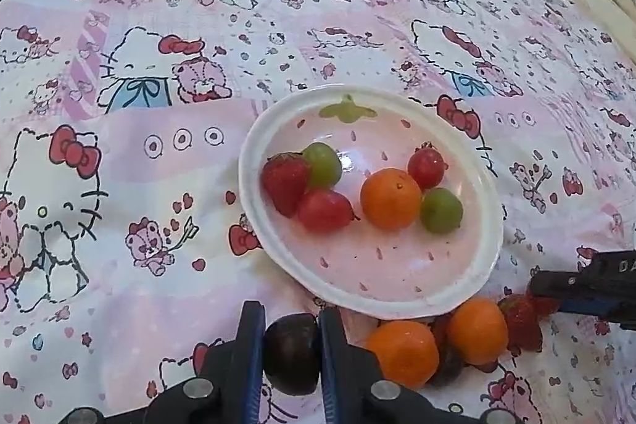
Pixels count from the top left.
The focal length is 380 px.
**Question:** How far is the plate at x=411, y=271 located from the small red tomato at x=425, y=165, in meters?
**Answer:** 0.083 m

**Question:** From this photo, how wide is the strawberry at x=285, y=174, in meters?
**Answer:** 0.031 m

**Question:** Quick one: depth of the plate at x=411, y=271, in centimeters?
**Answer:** 25.0 cm

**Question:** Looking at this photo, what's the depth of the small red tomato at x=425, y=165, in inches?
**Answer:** 10.8 in

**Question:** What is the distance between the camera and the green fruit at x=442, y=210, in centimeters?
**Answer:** 25.7 cm

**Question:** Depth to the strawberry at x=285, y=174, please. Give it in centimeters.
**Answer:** 24.2 cm

